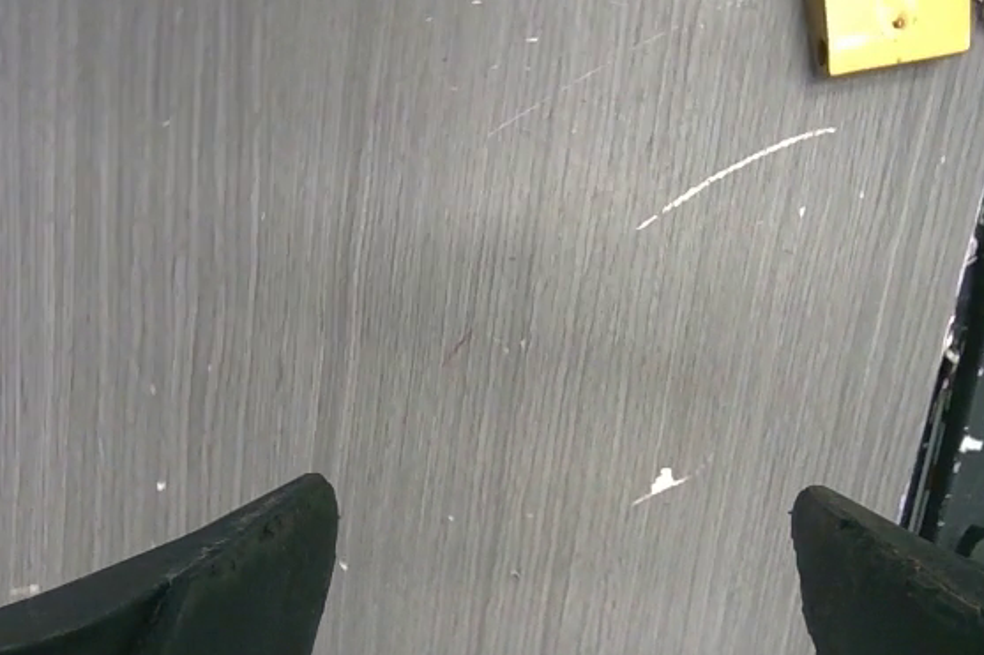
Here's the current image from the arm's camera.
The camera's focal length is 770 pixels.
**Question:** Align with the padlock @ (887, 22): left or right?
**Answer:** Right

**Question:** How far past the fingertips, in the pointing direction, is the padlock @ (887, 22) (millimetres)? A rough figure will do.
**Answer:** 180 millimeters

